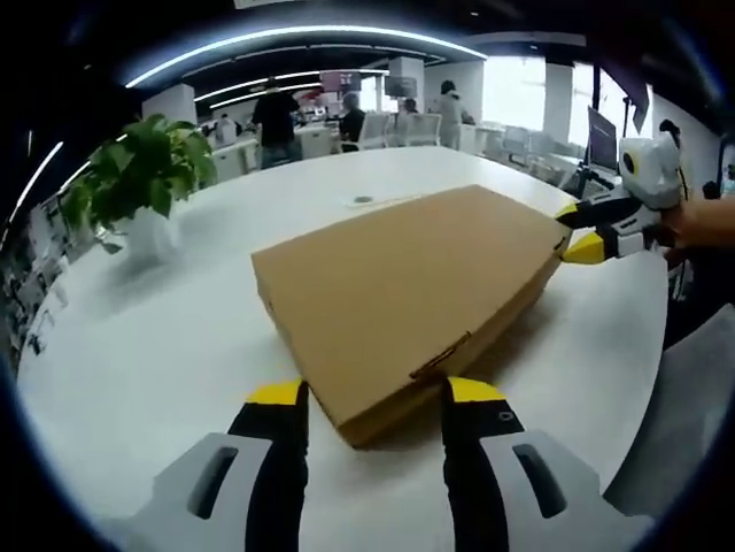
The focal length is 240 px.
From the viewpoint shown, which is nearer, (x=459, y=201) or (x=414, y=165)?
(x=459, y=201)

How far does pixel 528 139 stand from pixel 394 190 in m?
4.453

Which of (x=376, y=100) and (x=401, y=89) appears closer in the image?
(x=401, y=89)

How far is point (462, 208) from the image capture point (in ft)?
0.736

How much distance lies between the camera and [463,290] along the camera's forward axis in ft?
0.451

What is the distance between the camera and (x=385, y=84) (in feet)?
8.980

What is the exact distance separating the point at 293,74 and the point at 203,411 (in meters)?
6.916

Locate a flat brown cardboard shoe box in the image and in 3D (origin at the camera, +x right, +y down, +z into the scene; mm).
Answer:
(401, 293), at (14, 11, 136)

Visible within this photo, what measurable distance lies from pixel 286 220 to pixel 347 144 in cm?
239.0

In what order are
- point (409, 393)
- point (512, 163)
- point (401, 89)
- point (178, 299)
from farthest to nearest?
point (512, 163), point (401, 89), point (178, 299), point (409, 393)

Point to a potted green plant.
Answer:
(142, 173)

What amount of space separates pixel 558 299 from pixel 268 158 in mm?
2857

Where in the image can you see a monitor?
(600,139)

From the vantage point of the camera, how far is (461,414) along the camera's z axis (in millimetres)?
75

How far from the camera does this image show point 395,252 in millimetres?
167

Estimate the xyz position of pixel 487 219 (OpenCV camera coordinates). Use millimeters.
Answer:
(106, -52, 211)

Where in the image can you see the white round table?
[149, 345]

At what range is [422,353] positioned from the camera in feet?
0.348

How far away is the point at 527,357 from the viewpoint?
19.5 centimetres

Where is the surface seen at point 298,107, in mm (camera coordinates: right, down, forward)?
(-853, -1802, 2084)

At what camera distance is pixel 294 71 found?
4.269 m
